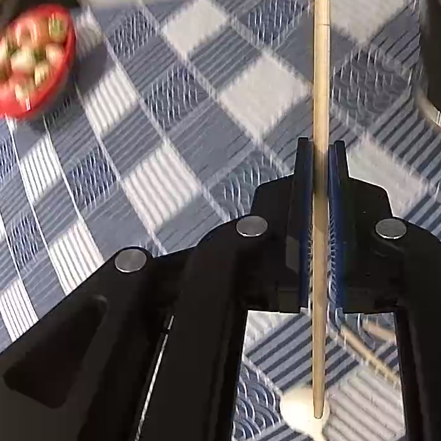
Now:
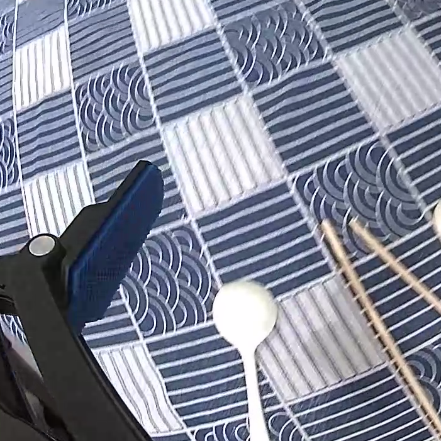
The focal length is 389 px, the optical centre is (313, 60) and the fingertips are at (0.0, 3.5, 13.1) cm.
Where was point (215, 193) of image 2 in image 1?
[251, 333]
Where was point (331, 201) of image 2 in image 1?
[342, 312]
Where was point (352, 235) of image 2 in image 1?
[368, 333]
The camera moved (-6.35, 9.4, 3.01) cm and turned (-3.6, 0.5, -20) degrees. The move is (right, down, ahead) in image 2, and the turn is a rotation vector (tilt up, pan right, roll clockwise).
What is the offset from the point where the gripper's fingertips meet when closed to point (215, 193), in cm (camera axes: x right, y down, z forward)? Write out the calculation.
Match in image 1: (251, 333)
Lens distortion: too large to triangulate
Estimated depth ≈ 27.0 cm
Right of the camera ≈ -7.3 cm
Down from the camera ≈ 9.9 cm
From the fingertips = (right, down, depth) − fingertips = (-7.3, 9.9, 27.0) − (0.0, 3.5, 13.1) = (-7.3, 6.4, 13.9) cm
Between the fingers? no
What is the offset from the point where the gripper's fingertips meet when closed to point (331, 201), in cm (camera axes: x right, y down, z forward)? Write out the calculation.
Match in image 1: (342, 312)
Lens distortion: too large to triangulate
Estimated depth ≈ 26.8 cm
Right of the camera ≈ 1.2 cm
Down from the camera ≈ 10.2 cm
From the fingertips = (right, down, depth) − fingertips = (1.2, 10.2, 26.8) − (0.0, 3.5, 13.1) = (1.2, 6.7, 13.7) cm
Between the fingers? no
